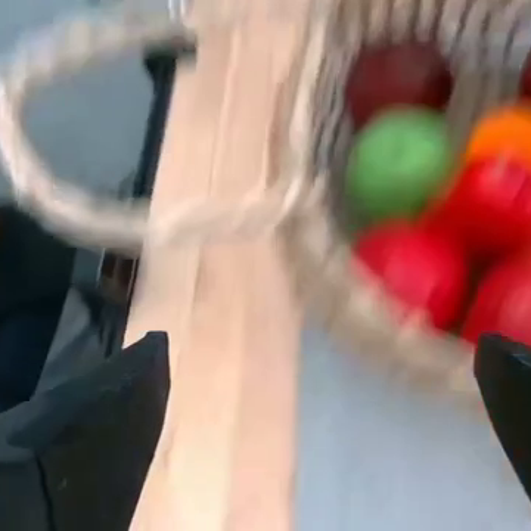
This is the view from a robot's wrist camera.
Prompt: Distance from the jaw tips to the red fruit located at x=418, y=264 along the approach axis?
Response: 13.8cm

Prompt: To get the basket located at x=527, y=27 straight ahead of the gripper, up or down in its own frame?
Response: up

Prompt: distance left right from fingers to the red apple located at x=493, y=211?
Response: 9.7cm to the right

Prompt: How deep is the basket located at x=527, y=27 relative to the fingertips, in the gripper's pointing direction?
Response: 32.8cm

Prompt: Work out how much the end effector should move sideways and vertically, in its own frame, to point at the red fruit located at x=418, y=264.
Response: 5.8cm to the right, 3.0cm down

